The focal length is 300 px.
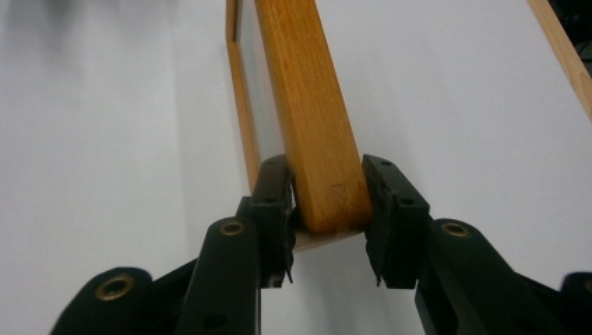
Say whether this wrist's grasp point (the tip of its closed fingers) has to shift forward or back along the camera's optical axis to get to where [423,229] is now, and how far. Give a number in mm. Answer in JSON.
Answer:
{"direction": "back", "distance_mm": 41}

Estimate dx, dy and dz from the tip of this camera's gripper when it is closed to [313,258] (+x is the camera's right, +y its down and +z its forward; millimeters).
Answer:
(3, 54, 87)

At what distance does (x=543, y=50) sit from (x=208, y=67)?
320 millimetres

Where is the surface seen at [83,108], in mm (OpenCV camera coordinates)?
(-147, -41, 208)

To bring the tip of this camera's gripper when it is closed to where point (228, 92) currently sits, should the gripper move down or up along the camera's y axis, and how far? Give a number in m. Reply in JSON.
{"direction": "up", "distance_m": 0.063}

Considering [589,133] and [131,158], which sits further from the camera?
[589,133]

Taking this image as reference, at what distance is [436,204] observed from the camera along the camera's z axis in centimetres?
22.5

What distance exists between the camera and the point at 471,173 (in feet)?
0.781

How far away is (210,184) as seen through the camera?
0.205 metres

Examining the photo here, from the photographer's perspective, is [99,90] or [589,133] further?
[589,133]

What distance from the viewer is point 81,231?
184 millimetres

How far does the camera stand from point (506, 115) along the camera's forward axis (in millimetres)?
263

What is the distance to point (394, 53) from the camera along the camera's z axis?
26.6 cm

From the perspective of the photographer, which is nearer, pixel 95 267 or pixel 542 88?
pixel 95 267

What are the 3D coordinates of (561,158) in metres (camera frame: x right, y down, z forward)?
(0.227, -0.007, 0.257)

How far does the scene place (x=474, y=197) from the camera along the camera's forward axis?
232 millimetres

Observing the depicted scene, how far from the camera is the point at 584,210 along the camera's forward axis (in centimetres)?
24.3

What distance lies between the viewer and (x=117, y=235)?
0.611ft

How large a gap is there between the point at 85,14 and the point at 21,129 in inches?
3.94

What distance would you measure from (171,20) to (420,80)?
0.213 meters

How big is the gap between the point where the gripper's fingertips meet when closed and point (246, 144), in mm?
110

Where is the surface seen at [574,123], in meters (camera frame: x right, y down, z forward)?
(0.251, -0.039, 0.272)

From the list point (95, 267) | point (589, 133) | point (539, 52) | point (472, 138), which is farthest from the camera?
point (539, 52)

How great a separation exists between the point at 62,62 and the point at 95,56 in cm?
2.2

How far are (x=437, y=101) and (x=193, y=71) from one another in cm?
20.0

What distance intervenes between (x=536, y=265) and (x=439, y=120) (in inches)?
5.07

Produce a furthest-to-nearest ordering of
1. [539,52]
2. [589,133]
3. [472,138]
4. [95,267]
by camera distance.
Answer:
[539,52] → [589,133] → [472,138] → [95,267]
